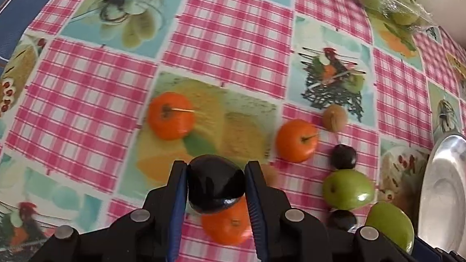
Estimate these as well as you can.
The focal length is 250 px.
distance from the orange located at (170, 117) to the green fruit located at (348, 190) is roughly 6.1 inches
Looking through the camera, the orange located at (170, 117) is about 7.2 inches away.
In reality, the orange located at (170, 117) is 1.4 inches wide.
